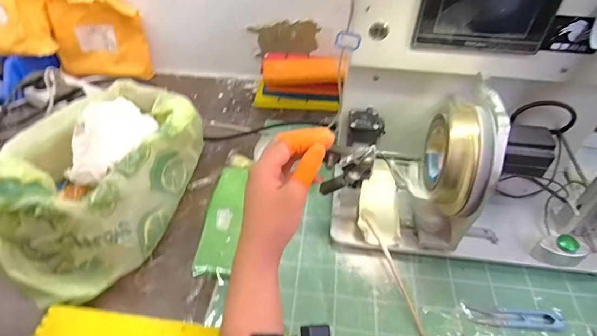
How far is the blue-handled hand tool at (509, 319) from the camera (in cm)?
43.6
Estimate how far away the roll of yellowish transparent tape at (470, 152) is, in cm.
40.1
